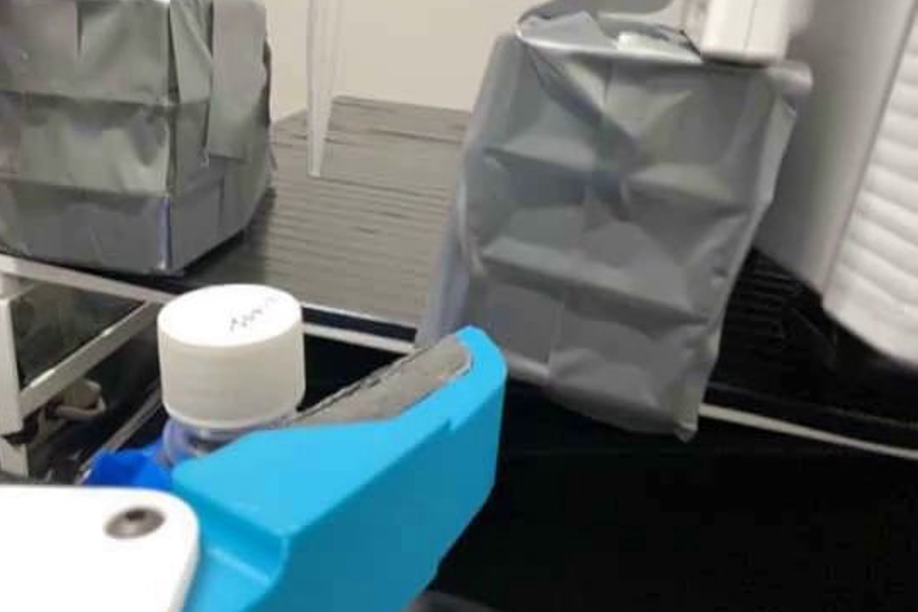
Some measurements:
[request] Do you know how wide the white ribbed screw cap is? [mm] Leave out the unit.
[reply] 37
